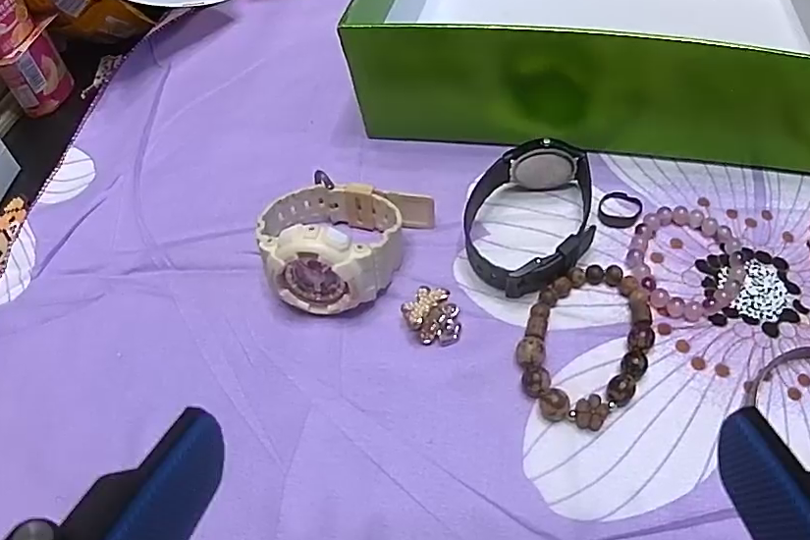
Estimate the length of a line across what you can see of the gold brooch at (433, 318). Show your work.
True size ≈ 2.5 cm
Edges: (417, 290), (448, 344)
Size in the image = √((448 - 417)² + (344 - 290)²) = 62 px
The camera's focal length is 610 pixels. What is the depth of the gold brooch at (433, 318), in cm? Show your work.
Depth = focal length · true size / size in the image = 610 · 2.5 / 62 = 24.6 cm
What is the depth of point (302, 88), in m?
0.355
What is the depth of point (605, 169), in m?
0.296
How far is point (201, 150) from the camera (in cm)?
32.9
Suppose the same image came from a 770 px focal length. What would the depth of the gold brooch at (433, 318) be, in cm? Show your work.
Depth = focal length · true size / size in the image = 770 · 2.5 / 62 = 31.0 cm
